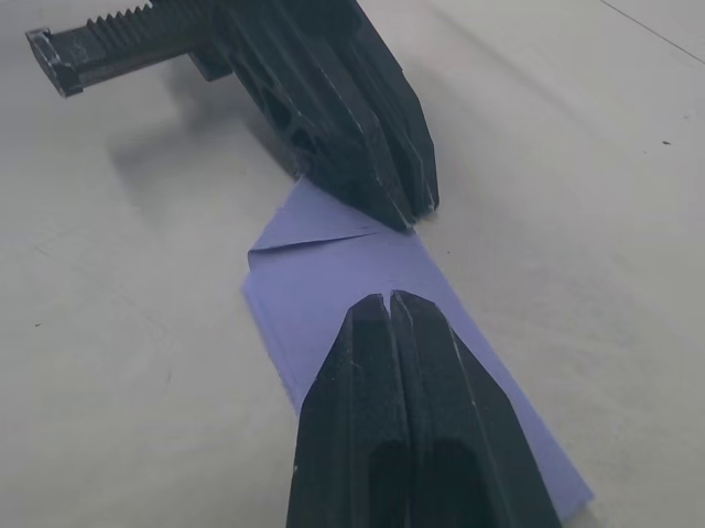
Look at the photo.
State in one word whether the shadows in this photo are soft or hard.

Soft

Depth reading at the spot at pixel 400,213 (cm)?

about 12cm

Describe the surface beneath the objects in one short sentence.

The objects are on a flat, pale surface with a few small specks and faint marks.

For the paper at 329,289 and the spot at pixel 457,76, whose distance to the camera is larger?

the spot at pixel 457,76

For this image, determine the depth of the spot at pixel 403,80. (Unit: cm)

about 12cm

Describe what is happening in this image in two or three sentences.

Two dark robotic grippers are positioned around a folded piece of purple paper. The one at the top is touching a creased corner of the paper, while the one at the bottom reaches over it with its fingers close together.

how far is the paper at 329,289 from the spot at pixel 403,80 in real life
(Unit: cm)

about 6cm

